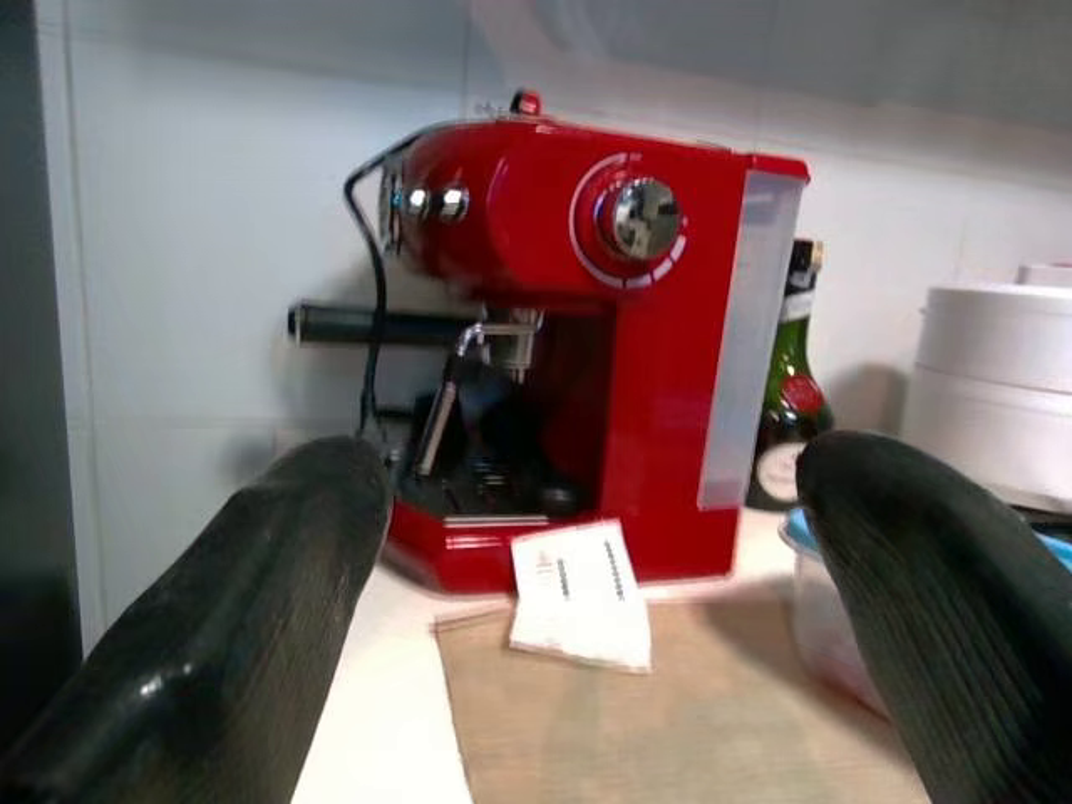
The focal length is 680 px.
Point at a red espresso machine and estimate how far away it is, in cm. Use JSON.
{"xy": [623, 258], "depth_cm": 37.4}
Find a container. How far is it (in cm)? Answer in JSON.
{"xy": [824, 637], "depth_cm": 33.7}
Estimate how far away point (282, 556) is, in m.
0.066
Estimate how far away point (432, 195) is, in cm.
36.9
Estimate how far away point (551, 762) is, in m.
0.274
